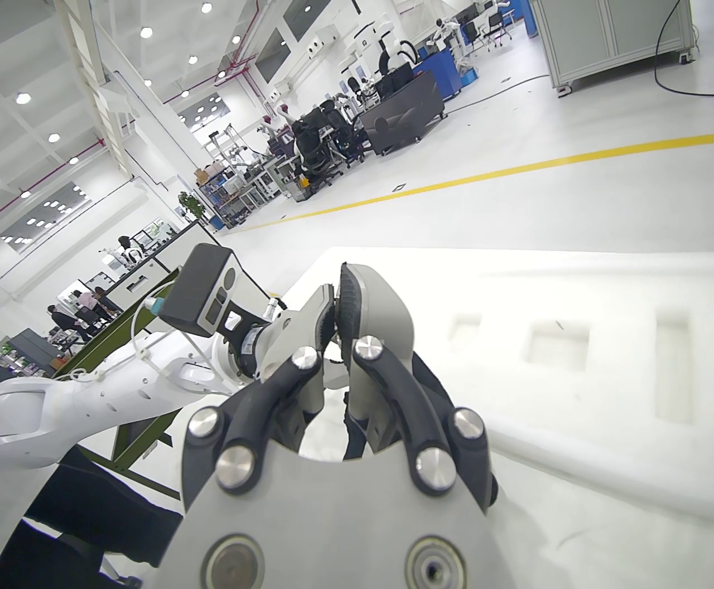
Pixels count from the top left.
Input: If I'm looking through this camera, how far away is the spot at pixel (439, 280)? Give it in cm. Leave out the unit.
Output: 38.2
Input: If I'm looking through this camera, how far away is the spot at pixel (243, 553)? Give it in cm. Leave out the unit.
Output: 4.5
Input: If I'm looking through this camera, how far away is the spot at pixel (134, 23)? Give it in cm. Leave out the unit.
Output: 422.9
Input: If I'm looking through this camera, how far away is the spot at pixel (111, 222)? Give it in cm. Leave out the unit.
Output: 603.3
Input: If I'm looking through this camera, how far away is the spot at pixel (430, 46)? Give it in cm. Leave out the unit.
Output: 461.2
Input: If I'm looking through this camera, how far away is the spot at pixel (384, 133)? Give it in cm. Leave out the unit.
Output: 372.8
